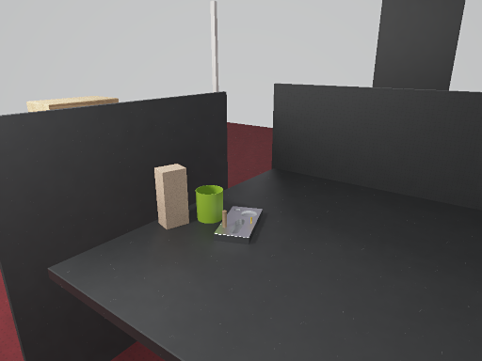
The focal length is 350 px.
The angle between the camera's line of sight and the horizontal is 19°.
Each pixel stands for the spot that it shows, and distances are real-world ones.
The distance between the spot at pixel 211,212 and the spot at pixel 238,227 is 9.3 cm.
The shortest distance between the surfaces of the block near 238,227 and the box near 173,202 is 10.3 cm.
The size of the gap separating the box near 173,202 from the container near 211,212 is 2.9 cm.
